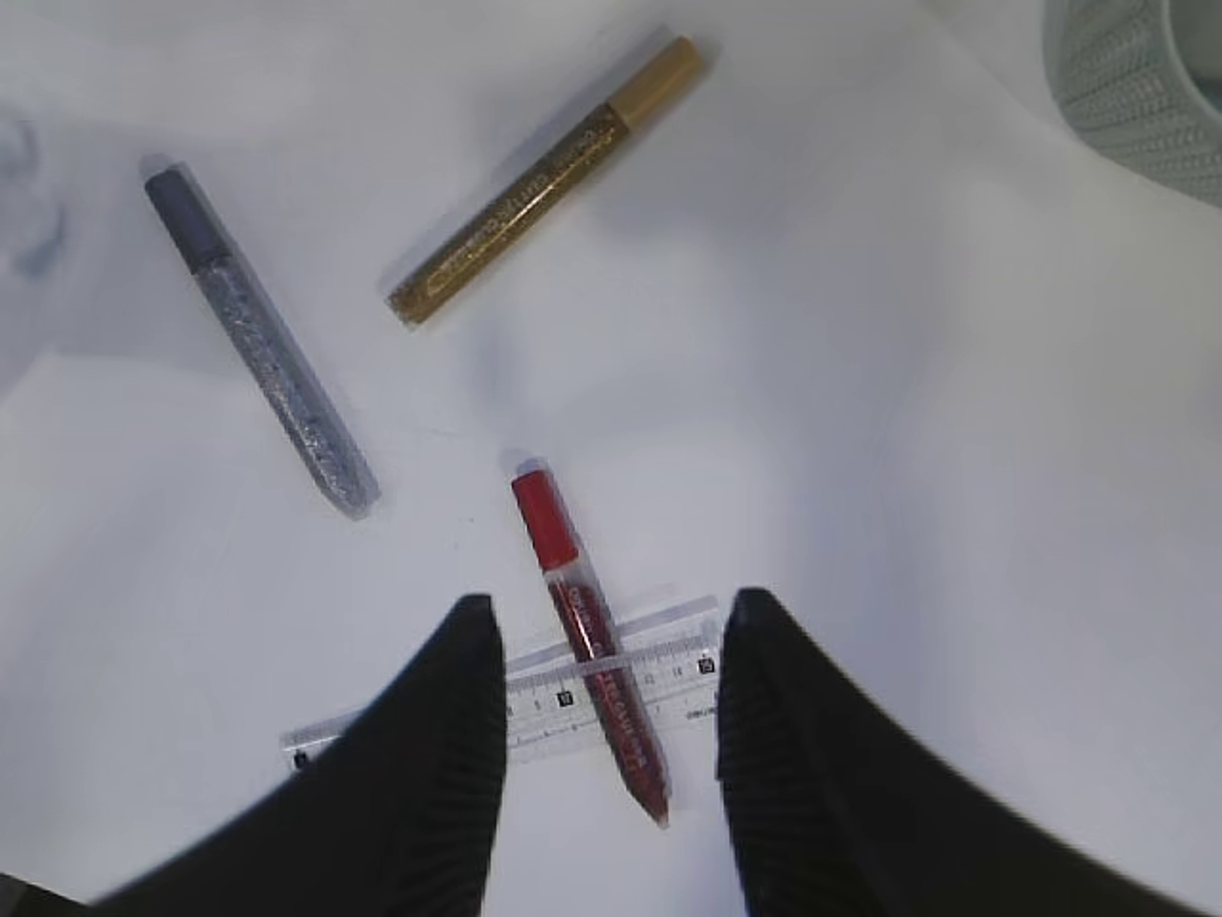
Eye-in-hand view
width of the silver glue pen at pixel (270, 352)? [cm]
1.8

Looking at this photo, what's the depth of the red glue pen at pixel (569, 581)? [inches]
12.6

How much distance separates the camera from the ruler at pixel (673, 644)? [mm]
325

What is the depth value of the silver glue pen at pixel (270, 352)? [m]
0.317

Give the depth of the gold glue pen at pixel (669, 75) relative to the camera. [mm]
303

